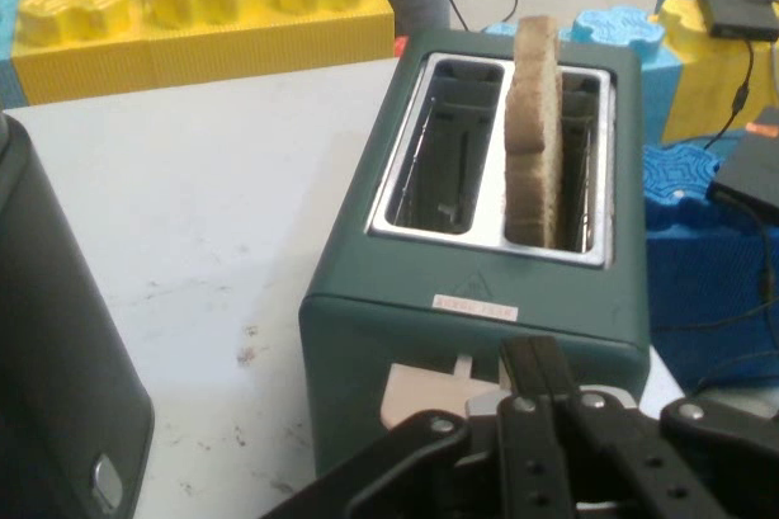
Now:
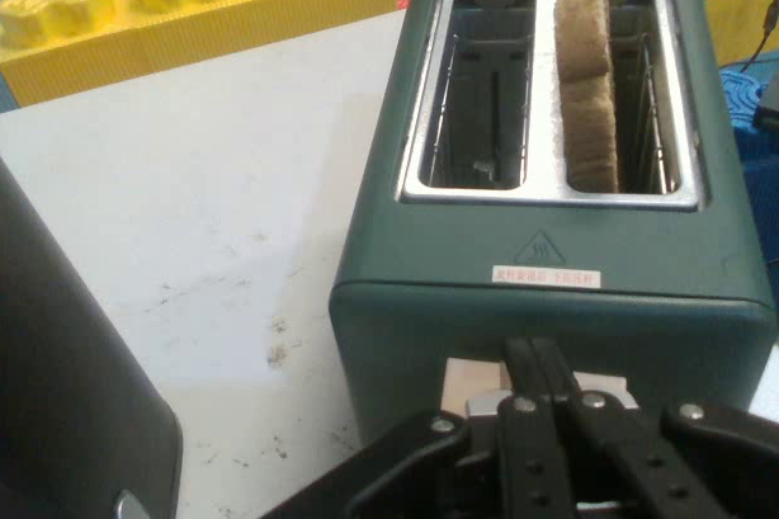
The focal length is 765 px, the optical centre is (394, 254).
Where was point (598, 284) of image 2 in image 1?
[514, 318]
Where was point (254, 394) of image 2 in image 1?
[222, 387]
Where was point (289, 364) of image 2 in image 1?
[257, 364]
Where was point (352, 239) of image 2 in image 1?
[324, 260]
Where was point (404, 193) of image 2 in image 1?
[371, 228]
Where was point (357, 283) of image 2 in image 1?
[324, 296]
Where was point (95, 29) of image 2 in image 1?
[109, 37]
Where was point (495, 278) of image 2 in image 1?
[435, 304]
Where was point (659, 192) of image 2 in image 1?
[579, 250]
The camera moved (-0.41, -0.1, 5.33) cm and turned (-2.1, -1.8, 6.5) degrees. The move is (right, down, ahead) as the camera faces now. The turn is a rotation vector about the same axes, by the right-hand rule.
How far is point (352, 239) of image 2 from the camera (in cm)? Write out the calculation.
Match in image 1: (324, 260)
Lens distortion: small
With the camera's turn undone = (324, 260) rotated by (2.1, 1.8, -6.5) degrees = (348, 239)
Disparity in x = 348 - 352 = -4 px, too small to triangulate
Depth ≈ 23.9 cm
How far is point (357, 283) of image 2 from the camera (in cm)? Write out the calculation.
Match in image 1: (324, 296)
Lens distortion: small
With the camera's turn undone = (324, 296) rotated by (2.1, 1.8, -6.5) degrees = (352, 274)
Disparity in y = 274 - 283 = -9 px, too small to triangulate
Depth ≈ 22.5 cm
